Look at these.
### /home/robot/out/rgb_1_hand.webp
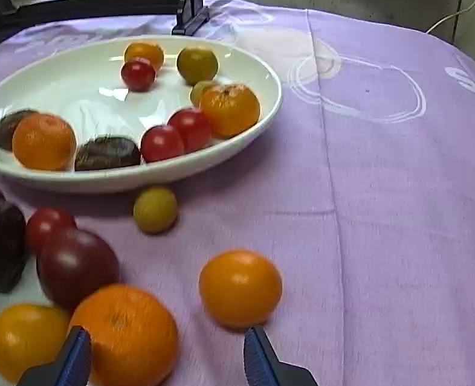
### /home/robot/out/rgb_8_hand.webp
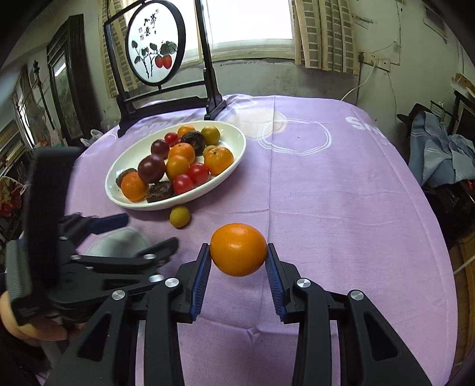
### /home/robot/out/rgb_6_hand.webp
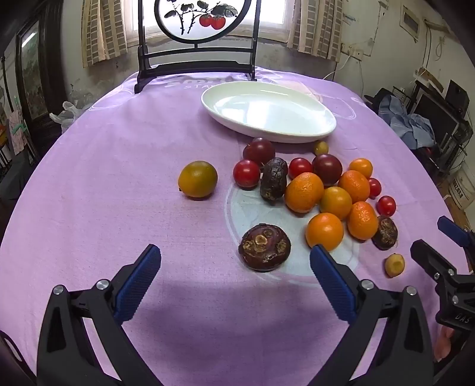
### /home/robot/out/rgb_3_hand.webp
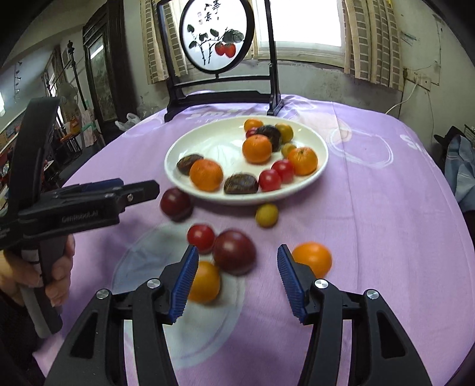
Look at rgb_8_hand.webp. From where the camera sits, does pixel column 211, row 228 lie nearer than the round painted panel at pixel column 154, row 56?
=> yep
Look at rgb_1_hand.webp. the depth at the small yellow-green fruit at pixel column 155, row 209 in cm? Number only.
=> 19.9
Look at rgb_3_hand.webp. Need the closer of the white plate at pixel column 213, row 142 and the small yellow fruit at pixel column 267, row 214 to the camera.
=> small yellow fruit
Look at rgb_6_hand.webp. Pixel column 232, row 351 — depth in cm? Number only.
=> 10.2
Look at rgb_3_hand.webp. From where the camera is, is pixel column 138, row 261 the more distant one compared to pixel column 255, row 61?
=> nope
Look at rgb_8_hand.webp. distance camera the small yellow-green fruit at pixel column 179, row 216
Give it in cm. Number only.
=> 20.8
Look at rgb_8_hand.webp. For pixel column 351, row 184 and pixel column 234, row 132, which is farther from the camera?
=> pixel column 234, row 132
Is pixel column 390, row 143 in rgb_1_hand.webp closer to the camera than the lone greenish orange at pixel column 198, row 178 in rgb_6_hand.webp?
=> nope
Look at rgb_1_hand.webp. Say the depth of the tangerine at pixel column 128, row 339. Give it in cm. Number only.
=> 12.3
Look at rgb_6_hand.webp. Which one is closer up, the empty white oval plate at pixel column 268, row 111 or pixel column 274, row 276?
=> pixel column 274, row 276
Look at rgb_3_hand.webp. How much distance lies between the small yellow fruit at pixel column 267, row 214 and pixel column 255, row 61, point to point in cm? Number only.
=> 107.9
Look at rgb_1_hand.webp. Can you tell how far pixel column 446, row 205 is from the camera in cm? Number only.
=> 23.6
